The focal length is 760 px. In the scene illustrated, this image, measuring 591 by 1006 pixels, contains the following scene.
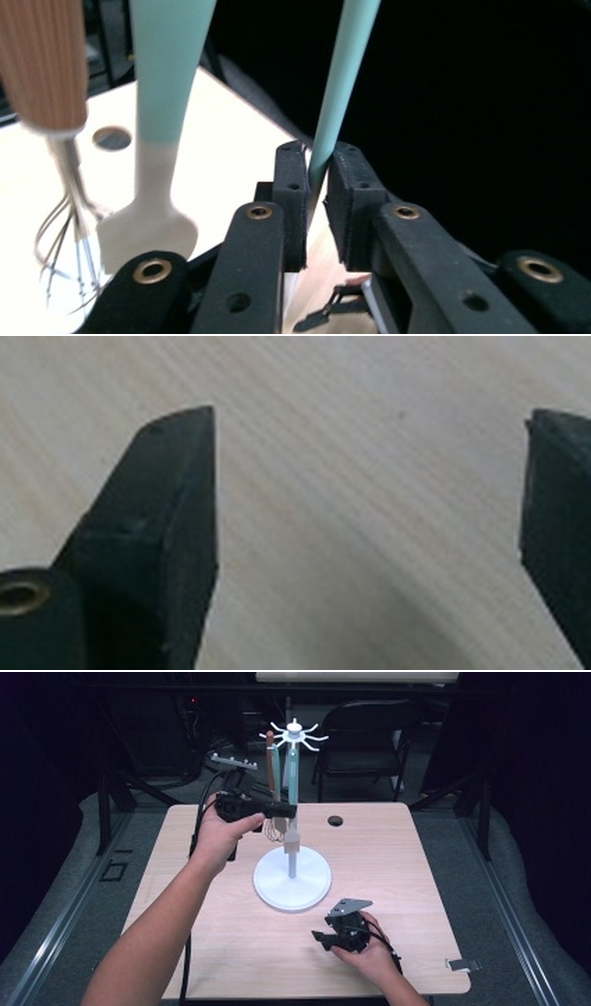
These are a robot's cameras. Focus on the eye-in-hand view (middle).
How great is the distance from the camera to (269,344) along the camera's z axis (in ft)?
0.522

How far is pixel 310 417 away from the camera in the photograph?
15.2 centimetres

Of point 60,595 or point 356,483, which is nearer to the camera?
point 60,595

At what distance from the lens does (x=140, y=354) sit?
0.529ft

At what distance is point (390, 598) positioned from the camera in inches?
5.40

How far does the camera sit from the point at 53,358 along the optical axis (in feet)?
0.535

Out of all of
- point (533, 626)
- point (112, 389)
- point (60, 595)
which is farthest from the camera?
point (112, 389)

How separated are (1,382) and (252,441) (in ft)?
0.188

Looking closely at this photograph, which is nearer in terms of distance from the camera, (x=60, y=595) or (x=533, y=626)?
(x=60, y=595)

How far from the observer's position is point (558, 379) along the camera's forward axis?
150 mm

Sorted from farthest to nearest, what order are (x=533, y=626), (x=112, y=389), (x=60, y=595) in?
(x=112, y=389)
(x=533, y=626)
(x=60, y=595)

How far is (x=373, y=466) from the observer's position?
0.481ft

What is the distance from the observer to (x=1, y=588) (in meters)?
0.069

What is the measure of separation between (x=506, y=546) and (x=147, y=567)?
86mm

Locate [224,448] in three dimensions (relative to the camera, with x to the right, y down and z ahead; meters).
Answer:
(-0.014, -0.011, 0.151)

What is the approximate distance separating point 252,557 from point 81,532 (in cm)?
7.3

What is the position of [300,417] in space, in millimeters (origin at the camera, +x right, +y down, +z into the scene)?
(1, -17, 152)

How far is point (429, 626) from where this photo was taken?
0.443 feet

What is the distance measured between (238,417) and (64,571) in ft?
0.280

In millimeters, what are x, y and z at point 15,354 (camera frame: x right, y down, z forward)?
(-62, -33, 165)

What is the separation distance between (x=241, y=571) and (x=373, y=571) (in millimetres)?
24
